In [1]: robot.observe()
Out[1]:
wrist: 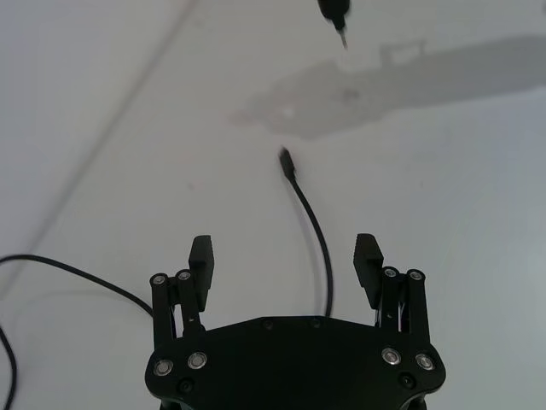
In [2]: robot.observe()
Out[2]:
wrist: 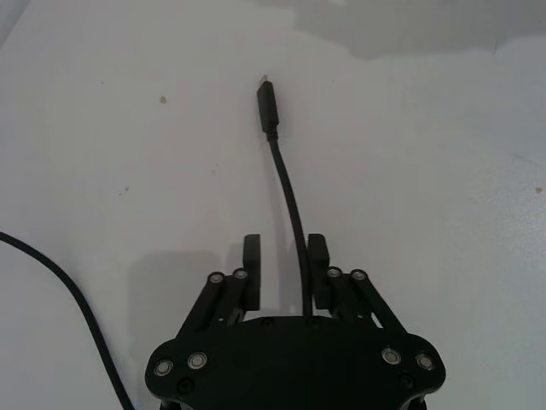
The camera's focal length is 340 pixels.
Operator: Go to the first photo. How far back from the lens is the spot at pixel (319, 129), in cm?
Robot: Depth: 33.7 centimetres.
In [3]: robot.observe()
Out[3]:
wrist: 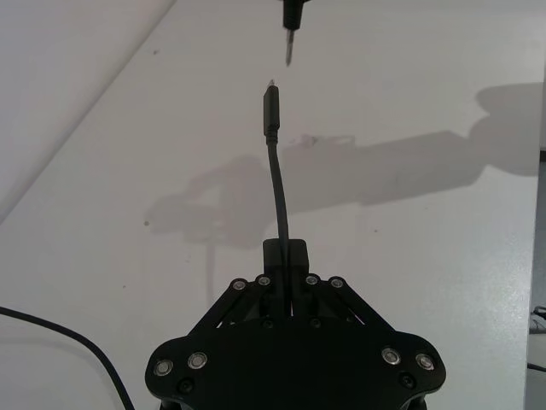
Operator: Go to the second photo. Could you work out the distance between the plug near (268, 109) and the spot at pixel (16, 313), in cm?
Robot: Somewhere around 18.9 centimetres.
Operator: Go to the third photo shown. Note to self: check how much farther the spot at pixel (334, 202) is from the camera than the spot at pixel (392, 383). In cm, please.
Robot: It's 22.8 centimetres deeper.
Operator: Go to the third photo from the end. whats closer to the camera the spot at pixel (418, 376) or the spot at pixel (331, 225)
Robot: The spot at pixel (418, 376), it seems.
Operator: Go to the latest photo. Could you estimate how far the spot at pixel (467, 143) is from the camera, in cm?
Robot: Approximately 35.1 centimetres.
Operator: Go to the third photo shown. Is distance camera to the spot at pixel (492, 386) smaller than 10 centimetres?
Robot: no
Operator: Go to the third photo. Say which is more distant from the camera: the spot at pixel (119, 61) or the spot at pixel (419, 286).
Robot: The spot at pixel (119, 61) is the more distant one.
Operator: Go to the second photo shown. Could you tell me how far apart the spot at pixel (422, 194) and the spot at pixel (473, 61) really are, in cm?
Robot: Around 8.3 centimetres.
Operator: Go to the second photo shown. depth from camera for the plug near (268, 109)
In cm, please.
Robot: About 18.6 centimetres from the camera.
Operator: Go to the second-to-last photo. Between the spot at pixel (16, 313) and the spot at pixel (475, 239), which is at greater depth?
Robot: The spot at pixel (16, 313) is more distant.
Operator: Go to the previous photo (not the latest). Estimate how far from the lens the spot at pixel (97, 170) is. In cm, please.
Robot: It's about 20.9 centimetres away.
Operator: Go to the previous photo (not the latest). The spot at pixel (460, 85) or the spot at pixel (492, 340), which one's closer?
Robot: The spot at pixel (492, 340) is closer.
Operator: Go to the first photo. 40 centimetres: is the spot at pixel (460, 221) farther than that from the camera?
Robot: no
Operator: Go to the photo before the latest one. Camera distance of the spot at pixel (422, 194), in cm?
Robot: Its depth is about 17.3 centimetres.
